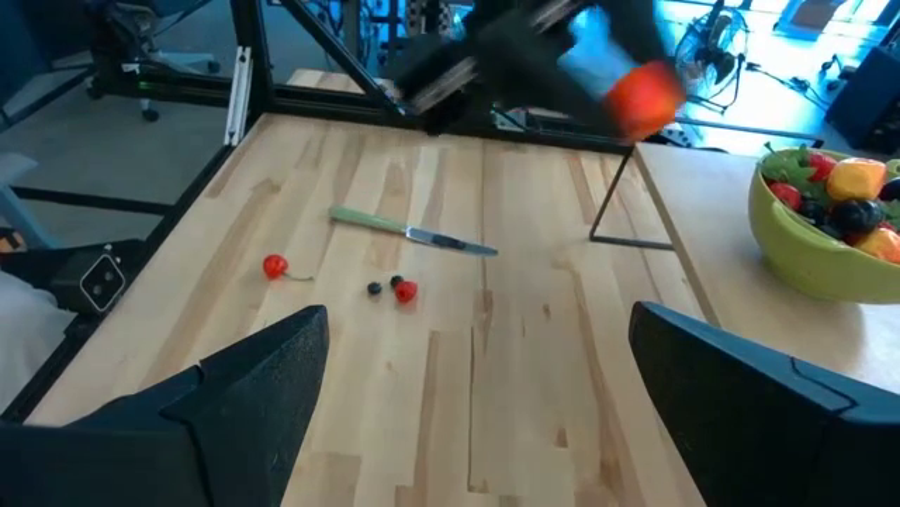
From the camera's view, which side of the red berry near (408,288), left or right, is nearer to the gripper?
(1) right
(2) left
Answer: 1
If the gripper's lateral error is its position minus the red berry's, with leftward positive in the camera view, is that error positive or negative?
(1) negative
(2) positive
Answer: 1
